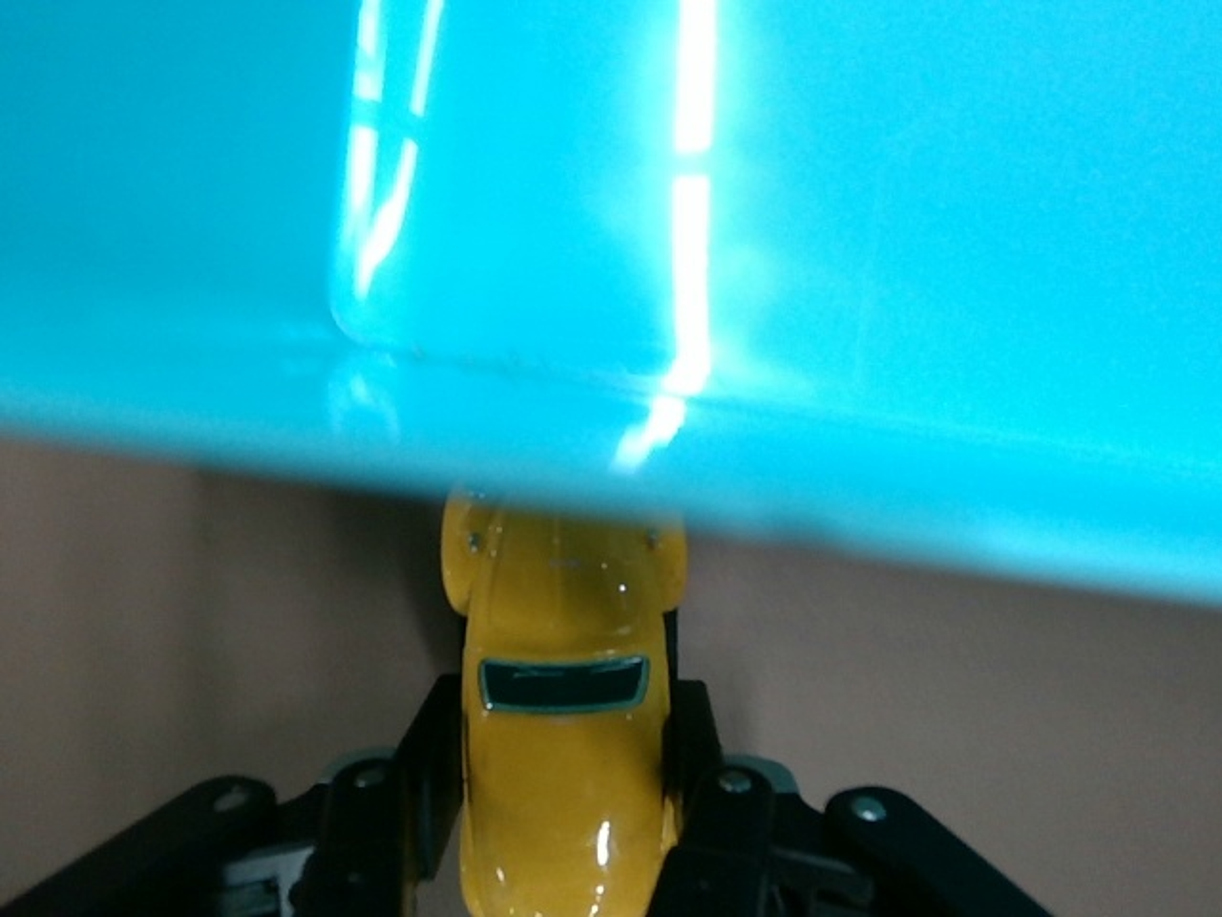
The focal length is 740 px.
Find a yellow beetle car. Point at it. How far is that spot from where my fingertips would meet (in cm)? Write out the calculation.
Where the fingertips would meet: pixel (570, 746), depth ≈ 16.4 cm
Yellow beetle car: pixel (566, 600), depth ≈ 13.6 cm
Forward = object depth − fingertip depth = 13.6 − 16.4 = -2.8 cm
Right of the fingertips ≈ 0.1 cm
Down from the fingertips ≈ -3.8 cm
Total distance = √(forward² + right² + down²) = √((-2.8)² + 0.1² + (-3.8)²) = 4.7 cm
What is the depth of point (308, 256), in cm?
16.1
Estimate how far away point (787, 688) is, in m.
0.18
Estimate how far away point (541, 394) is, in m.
0.17
